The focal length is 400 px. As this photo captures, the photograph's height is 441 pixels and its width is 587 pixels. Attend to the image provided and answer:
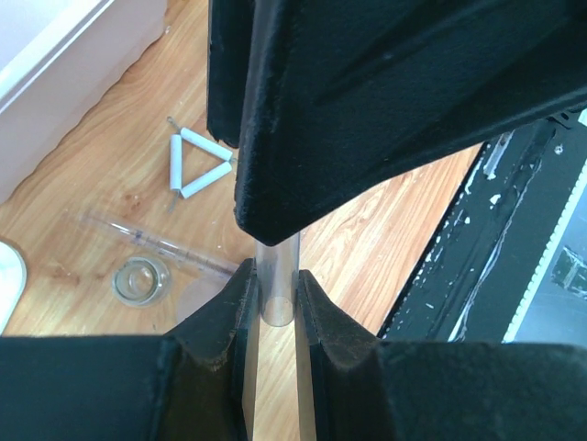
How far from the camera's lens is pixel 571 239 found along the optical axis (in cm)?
46.4

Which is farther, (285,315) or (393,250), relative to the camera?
(393,250)

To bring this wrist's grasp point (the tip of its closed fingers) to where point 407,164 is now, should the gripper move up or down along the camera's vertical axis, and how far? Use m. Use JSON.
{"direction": "up", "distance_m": 0.031}

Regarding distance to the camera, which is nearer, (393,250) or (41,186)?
(41,186)

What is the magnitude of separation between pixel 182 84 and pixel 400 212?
263 mm

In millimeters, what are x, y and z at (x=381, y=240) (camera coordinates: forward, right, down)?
(419, 92, 21)

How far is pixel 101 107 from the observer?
37.8 cm

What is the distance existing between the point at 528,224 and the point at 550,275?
0.061m

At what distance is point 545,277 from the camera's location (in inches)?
17.69

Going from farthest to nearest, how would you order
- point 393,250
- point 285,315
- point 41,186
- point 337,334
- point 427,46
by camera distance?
point 393,250, point 41,186, point 285,315, point 337,334, point 427,46

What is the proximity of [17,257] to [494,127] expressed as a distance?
0.385 m

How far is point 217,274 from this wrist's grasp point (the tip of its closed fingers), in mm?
242

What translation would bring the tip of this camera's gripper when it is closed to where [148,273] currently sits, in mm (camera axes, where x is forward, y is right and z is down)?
(165, -111, 22)

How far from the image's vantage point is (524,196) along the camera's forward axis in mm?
460

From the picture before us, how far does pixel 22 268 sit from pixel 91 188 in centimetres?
9.1

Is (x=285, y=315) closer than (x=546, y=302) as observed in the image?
Yes

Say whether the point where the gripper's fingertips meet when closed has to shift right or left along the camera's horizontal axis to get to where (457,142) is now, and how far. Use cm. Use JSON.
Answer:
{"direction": "right", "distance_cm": 3.5}

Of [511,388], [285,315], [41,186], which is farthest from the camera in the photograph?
[41,186]

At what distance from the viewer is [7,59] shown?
1.190ft

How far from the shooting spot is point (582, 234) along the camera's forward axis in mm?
468

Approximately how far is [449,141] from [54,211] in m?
0.378

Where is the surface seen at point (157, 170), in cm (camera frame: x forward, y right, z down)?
(38.1, -13.3, -4.9)

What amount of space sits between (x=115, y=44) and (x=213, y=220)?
0.173 metres

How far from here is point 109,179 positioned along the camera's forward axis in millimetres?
371

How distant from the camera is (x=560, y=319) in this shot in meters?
0.446

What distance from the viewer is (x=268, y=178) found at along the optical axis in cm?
7.3

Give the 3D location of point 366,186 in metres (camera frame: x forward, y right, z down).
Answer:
(0.081, 0.015, -0.007)
